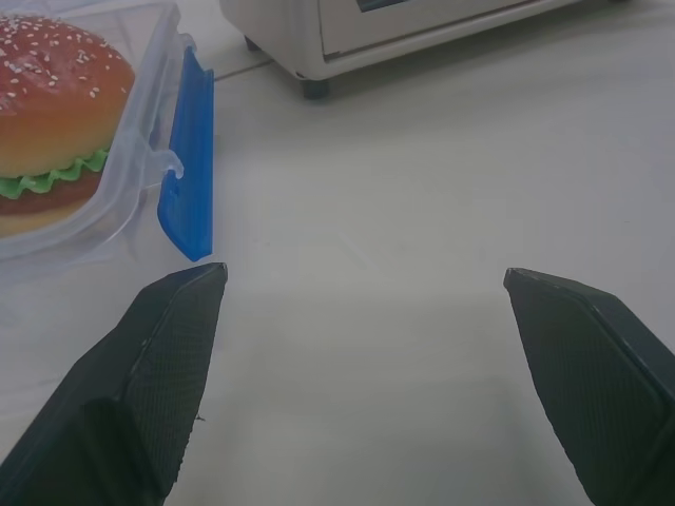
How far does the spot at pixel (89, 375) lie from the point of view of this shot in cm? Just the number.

5.9

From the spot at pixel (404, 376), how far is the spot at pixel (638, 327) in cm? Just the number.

6.2

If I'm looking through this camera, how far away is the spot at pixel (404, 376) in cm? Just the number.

11.6

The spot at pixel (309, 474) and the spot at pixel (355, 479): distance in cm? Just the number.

1.1

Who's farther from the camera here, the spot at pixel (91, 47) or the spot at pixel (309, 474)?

spot at pixel (91, 47)

